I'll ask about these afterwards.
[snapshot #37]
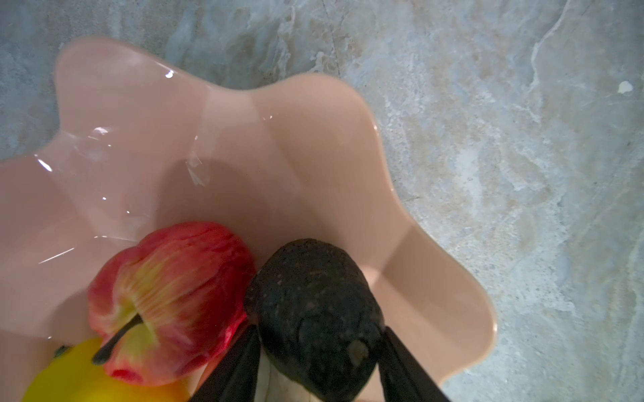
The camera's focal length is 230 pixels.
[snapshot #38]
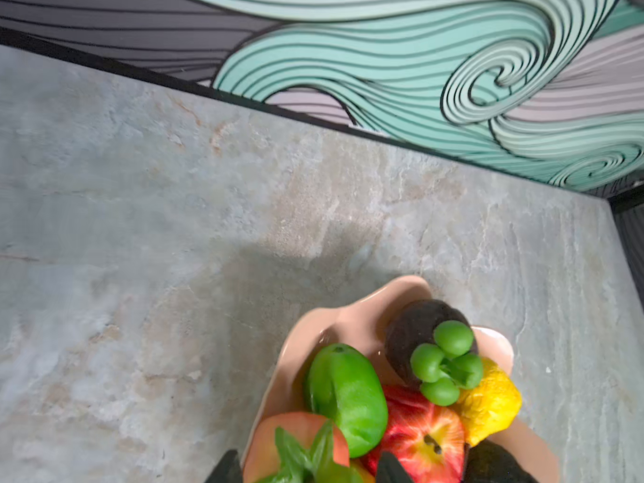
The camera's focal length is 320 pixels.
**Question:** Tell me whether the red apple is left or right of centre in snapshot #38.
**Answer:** Right.

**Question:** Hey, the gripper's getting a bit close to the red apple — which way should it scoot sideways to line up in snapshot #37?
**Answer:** Left.

